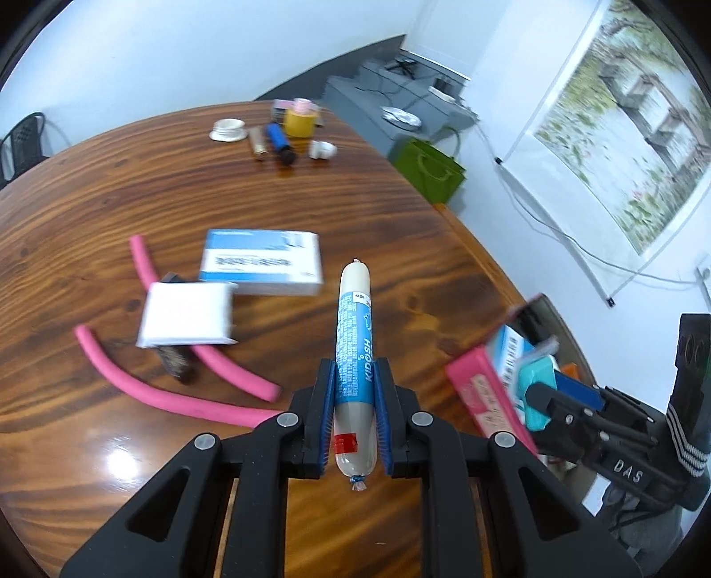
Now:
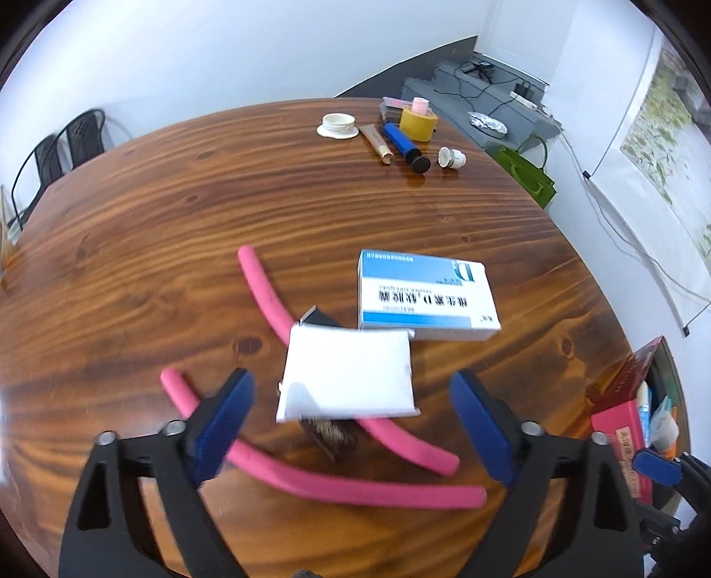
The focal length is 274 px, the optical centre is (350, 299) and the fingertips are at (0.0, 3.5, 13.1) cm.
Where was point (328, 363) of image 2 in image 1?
[170, 306]
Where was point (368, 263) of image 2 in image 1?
[212, 238]
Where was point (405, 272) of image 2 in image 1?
[241, 243]
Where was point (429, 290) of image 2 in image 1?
[258, 255]
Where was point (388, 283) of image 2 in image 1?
[225, 252]
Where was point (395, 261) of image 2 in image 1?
[235, 236]
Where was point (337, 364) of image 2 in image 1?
[176, 306]
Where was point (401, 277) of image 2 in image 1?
[237, 247]
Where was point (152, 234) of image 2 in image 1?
[76, 231]
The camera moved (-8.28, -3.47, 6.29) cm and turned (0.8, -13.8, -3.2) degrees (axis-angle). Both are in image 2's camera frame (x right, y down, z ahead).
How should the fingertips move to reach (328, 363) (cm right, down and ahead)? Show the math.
Same point in image 1: (170, 306)
Lens distortion: too large to triangulate
Depth by eye ≈ 15.3 cm
Right of the camera = (x − centre x) × depth ÷ focal length = (328 − 350) × 15.3 ÷ 274 = -1.2 cm
Down from the camera = (y − centre y) × depth ÷ focal length = (363 − 299) × 15.3 ÷ 274 = 3.6 cm
From the fingertips = (right, down, depth) − fingertips = (-1.2, 3.6, 15.3) − (0.0, 3.5, 13.1) = (-1.2, 0.1, 2.2) cm
Between the fingers? no
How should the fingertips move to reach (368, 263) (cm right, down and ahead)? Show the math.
Same point in image 1: (212, 238)
Lens distortion: too large to triangulate
Depth by eye ≈ 20.8 cm
Right of the camera = (x − centre x) × depth ÷ focal length = (368 − 350) × 20.8 ÷ 274 = 1.4 cm
Down from the camera = (y − centre y) × depth ÷ focal length = (263 − 299) × 20.8 ÷ 274 = -2.7 cm
From the fingertips = (right, down, depth) − fingertips = (1.4, -2.7, 20.8) − (0.0, 3.5, 13.1) = (1.4, -6.2, 7.7) cm
Between the fingers? no
